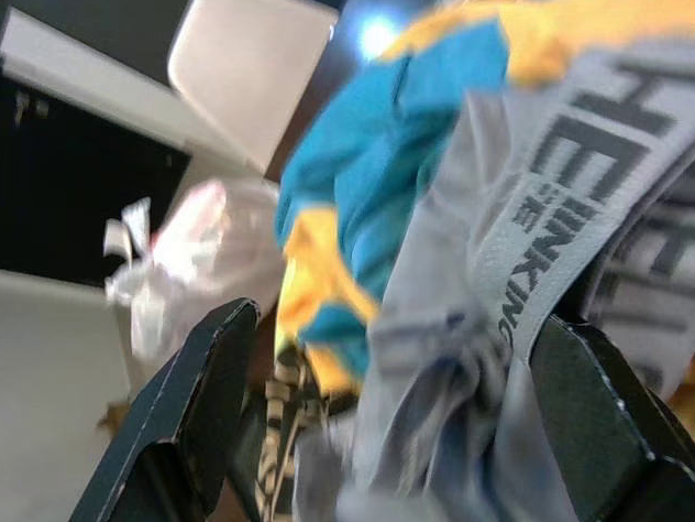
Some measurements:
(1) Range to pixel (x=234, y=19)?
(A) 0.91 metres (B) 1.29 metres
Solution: (A) 0.91 metres
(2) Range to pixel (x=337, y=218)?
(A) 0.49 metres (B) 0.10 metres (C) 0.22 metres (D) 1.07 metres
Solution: (C) 0.22 metres
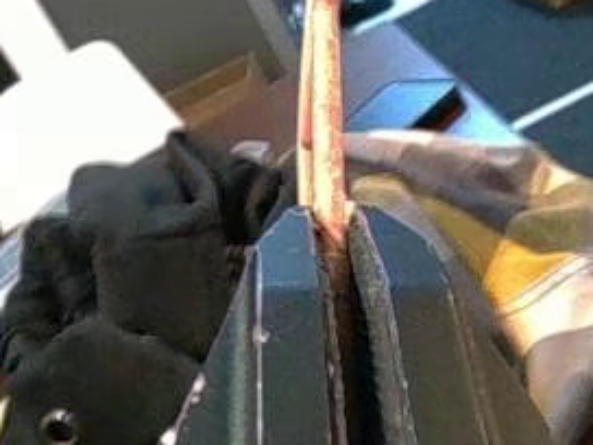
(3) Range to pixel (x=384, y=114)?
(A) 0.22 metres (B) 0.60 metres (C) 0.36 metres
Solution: (B) 0.60 metres
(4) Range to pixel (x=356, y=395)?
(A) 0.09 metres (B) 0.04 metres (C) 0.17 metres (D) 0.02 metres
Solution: (A) 0.09 metres
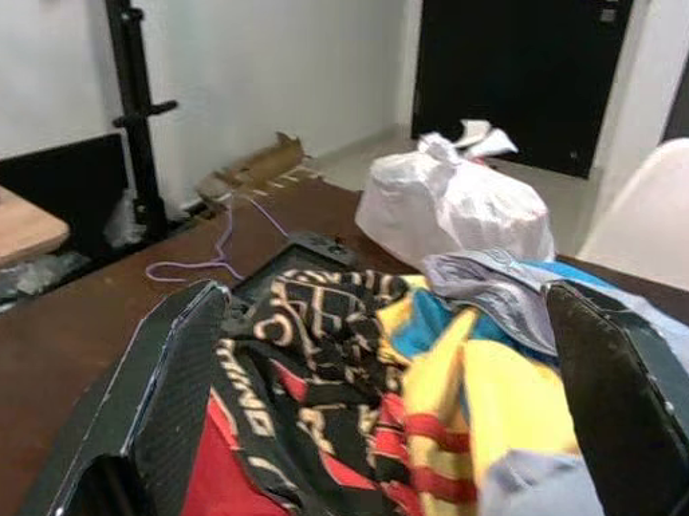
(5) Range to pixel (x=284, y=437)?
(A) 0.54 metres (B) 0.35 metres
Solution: (B) 0.35 metres
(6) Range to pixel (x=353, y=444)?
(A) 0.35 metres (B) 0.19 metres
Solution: (A) 0.35 metres
